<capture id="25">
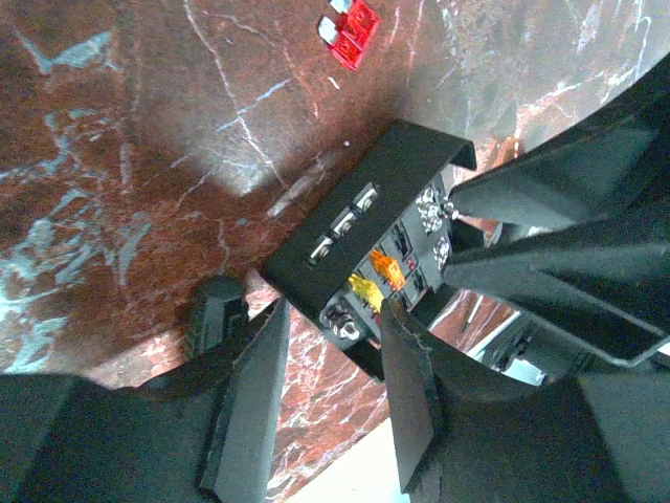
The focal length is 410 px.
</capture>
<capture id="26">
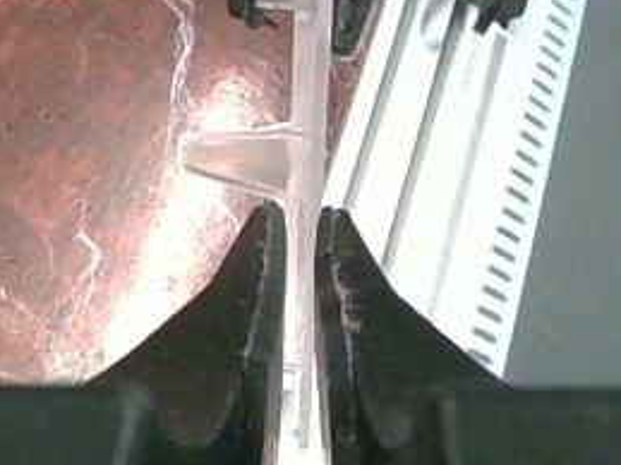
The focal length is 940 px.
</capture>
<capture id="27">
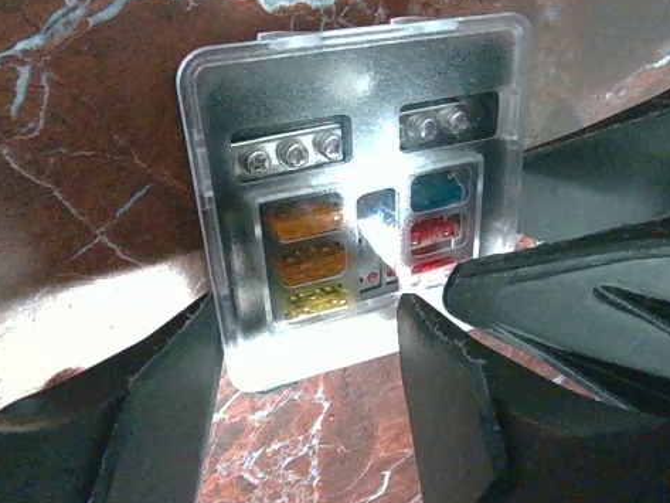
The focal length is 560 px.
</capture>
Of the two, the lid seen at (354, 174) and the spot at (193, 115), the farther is the lid seen at (354, 174).
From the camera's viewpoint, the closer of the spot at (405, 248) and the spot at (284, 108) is the spot at (284, 108).
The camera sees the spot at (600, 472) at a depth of 1.9 in.
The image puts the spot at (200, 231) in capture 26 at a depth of 15.7 in.
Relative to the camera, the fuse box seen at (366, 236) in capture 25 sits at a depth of 5.5 in.
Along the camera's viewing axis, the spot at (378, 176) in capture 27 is 5.5 in out.
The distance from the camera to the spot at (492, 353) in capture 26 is 18.6 in.
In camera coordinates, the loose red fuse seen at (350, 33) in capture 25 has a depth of 5.0 in.
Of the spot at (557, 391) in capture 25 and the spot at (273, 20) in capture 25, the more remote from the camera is the spot at (273, 20) in capture 25.
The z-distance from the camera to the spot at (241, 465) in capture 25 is 3.2 in.
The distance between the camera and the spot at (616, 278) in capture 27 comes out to 4.9 in.
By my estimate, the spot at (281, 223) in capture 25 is 5.8 in from the camera.
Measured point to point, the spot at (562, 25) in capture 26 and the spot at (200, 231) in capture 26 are 10.0 in apart.
